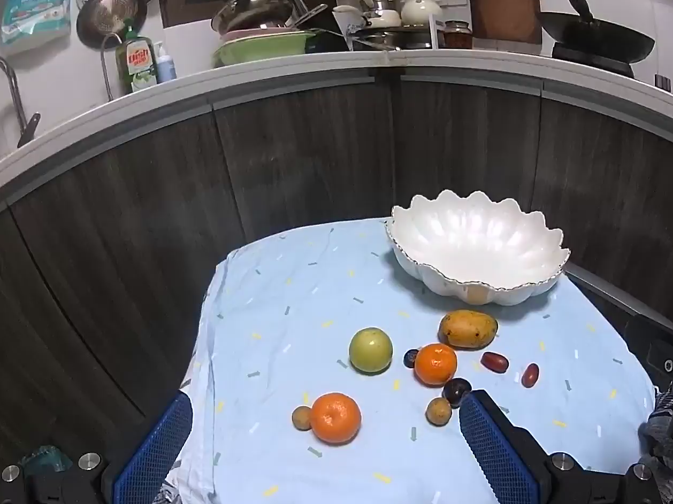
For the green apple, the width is 1.8 inches.
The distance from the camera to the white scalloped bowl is 20.0 inches.
